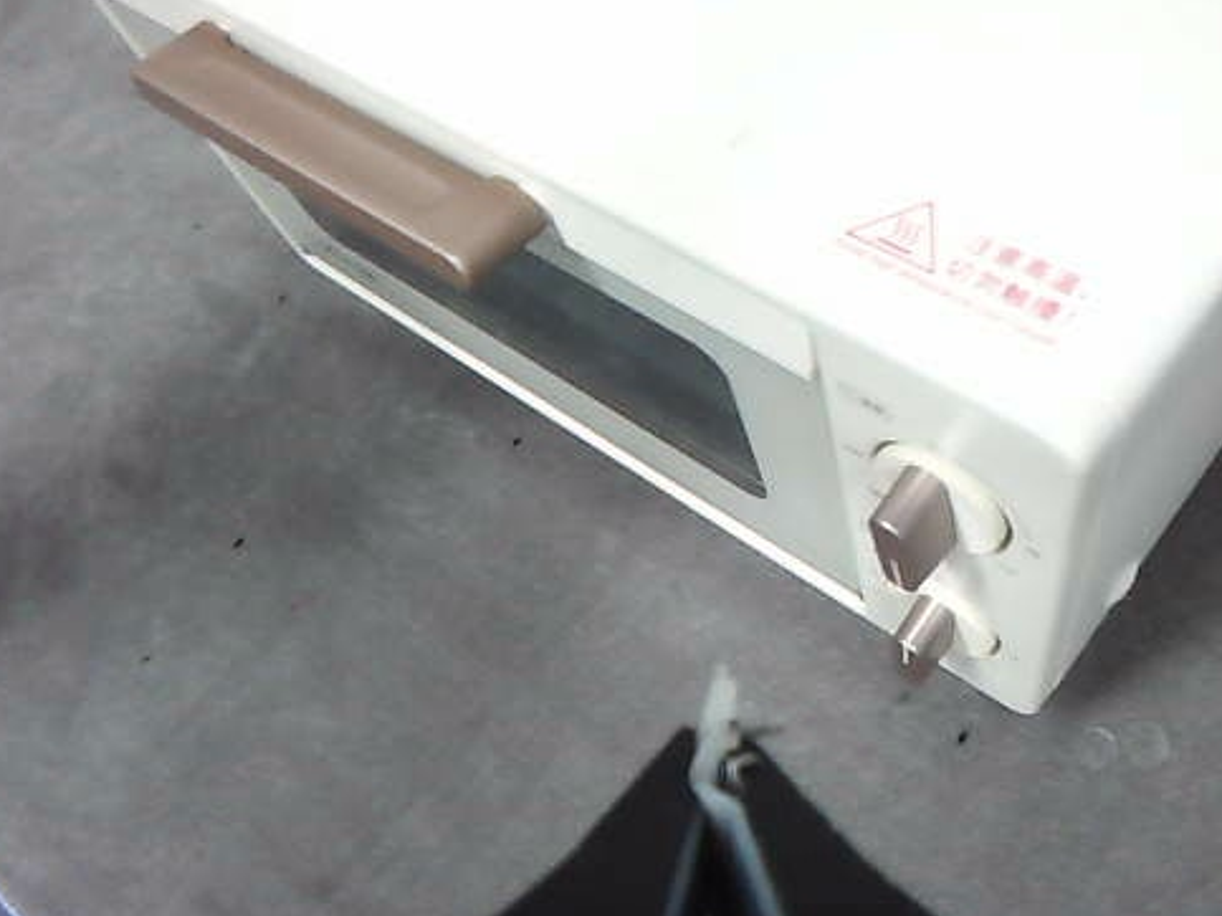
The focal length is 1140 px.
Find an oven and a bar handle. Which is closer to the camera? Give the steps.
Oven: at (899, 160), depth: about 24.4 cm
Bar handle: at (330, 155), depth: about 28.6 cm
Comparison: 24.4 < 28.6
Closer to the camera: oven
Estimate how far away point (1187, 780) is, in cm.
37.2
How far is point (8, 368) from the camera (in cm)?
54.0
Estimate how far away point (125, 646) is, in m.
0.465
